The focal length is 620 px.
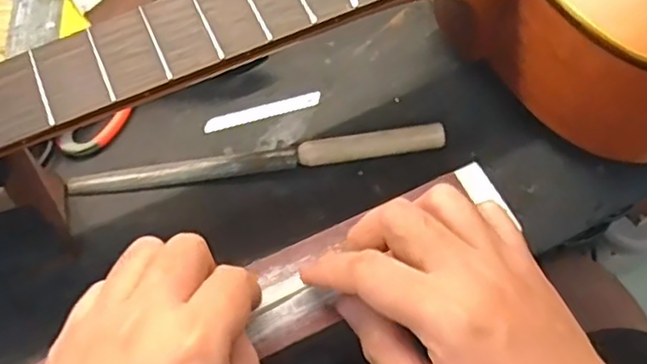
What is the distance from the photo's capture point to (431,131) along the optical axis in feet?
1.30

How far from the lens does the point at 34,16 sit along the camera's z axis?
0.42 metres

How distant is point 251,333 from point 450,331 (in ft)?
0.38

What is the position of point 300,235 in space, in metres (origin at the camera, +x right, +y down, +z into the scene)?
(-0.014, 0.032, 0.382)

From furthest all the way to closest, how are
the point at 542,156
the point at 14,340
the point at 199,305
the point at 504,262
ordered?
the point at 542,156
the point at 14,340
the point at 504,262
the point at 199,305

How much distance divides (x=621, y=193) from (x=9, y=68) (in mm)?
369

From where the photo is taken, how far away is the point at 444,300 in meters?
0.28

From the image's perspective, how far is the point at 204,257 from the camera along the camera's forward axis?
0.965ft

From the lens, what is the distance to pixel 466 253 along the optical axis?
0.962 ft

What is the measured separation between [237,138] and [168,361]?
20.6cm

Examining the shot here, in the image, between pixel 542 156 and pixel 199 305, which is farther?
pixel 542 156

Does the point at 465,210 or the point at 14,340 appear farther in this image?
the point at 14,340

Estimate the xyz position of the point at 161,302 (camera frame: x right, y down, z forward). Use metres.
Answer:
(-0.067, 0.050, 0.259)

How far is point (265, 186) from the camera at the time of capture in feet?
1.30

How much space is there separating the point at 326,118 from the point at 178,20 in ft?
0.45

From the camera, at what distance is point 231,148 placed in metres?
0.42

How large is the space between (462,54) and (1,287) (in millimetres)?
328

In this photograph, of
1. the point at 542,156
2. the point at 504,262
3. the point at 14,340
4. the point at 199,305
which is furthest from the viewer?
the point at 542,156

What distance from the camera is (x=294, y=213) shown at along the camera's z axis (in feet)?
1.27

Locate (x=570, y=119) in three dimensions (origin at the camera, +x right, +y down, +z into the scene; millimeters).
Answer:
(148, -37, 373)

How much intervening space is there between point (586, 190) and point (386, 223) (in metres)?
0.17

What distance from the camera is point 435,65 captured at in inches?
17.24
